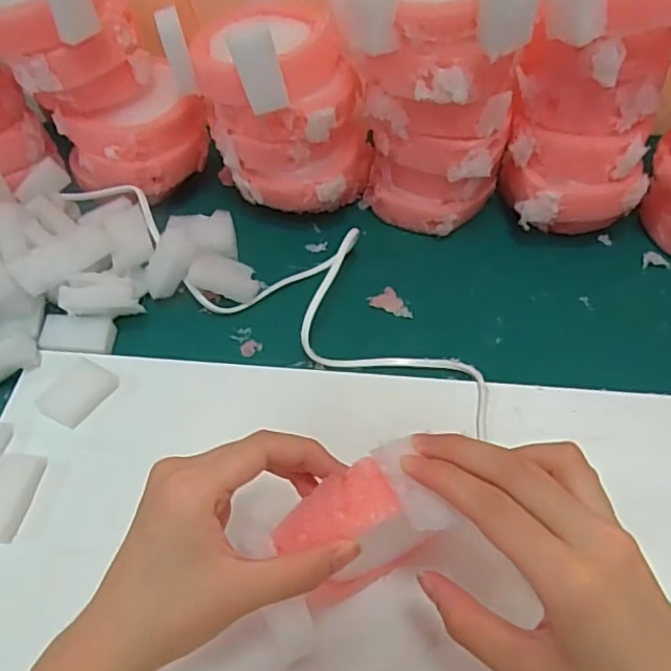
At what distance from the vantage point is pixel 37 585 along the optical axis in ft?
1.112

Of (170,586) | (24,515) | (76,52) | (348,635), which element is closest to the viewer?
(170,586)

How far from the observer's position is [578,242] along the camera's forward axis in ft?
1.590

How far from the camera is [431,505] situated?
236 millimetres

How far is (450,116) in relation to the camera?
416mm

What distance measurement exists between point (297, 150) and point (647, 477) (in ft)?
1.033

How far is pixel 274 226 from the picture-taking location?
0.494 m

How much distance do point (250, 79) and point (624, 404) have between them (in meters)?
0.313

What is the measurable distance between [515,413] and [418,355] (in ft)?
0.255

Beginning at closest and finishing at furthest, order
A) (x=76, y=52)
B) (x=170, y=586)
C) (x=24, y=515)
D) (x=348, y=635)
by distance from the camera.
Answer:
(x=170, y=586)
(x=348, y=635)
(x=24, y=515)
(x=76, y=52)

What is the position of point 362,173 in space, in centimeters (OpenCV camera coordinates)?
(2.2, -13.4, 50.2)

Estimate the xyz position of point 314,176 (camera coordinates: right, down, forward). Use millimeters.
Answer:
(-16, -119, 455)

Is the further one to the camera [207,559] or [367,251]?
[367,251]

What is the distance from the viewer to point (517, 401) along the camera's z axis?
0.384 metres

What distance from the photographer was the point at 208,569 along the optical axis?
0.761 ft

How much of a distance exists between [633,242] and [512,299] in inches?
4.65

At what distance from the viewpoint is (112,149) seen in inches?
18.10

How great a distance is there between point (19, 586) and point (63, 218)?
0.851 feet

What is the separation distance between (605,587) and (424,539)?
4.96 inches

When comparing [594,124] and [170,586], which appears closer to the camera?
[170,586]

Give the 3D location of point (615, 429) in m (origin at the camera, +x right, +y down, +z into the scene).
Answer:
(0.175, 0.058, 0.379)

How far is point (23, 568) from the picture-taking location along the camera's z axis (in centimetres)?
33.6
